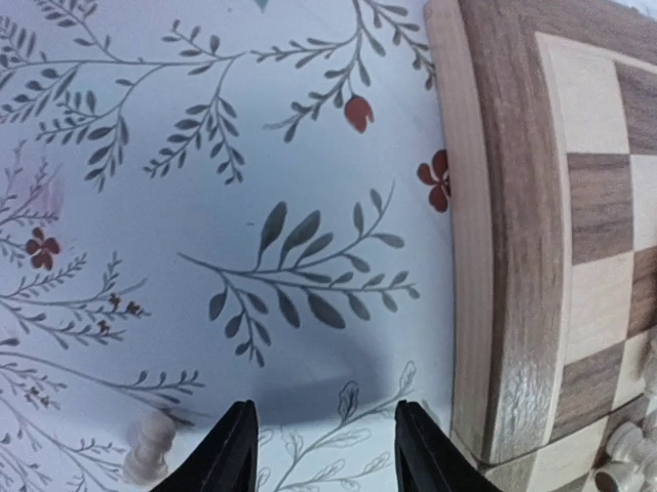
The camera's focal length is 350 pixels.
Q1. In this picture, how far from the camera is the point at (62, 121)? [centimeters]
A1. Roughly 8.3 centimeters from the viewpoint.

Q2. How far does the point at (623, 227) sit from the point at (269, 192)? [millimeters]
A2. It's about 104 millimeters.

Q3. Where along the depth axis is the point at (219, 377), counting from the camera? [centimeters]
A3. Depth: 9.7 centimeters.

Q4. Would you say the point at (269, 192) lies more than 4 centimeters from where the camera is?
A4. yes

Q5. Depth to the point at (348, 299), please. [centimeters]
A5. Close to 9.8 centimeters.

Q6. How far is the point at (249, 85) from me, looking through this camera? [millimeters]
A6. 89 millimeters from the camera.

